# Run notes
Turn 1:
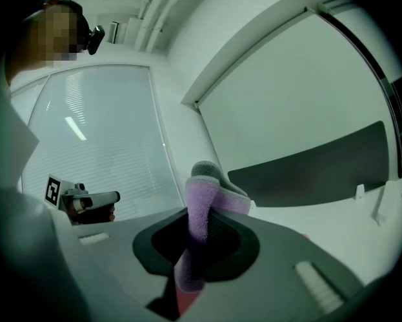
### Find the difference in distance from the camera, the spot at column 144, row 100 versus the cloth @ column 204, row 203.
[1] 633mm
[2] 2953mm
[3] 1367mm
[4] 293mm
[1]

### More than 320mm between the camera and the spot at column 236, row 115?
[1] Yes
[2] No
[1]

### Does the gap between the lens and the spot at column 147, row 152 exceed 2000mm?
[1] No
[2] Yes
[1]

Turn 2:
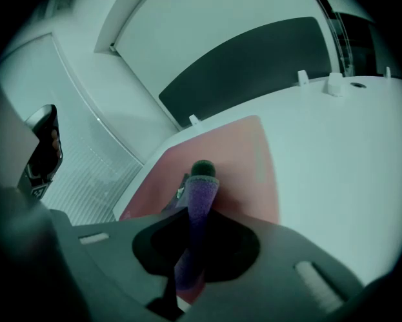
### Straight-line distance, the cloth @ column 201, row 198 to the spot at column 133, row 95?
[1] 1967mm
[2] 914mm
[2]

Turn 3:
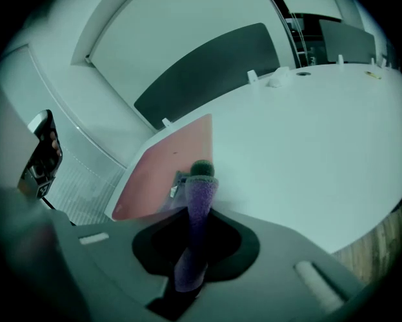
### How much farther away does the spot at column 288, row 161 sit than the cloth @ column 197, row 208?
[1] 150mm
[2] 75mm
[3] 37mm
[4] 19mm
[3]

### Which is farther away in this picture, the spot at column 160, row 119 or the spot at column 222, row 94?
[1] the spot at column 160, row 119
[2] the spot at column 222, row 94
[1]

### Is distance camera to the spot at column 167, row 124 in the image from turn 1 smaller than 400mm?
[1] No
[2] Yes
[1]

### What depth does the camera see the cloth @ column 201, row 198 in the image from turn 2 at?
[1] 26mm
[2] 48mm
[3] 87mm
[3]

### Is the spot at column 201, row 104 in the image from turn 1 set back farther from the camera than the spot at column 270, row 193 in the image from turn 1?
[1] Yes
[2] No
[1]

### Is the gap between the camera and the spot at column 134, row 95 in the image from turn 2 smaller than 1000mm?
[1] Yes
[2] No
[1]

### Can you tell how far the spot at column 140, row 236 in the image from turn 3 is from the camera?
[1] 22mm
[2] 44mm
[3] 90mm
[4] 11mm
[2]

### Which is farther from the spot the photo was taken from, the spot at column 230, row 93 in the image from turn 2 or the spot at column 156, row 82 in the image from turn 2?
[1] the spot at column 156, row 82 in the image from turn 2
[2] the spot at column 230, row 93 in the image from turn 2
[1]

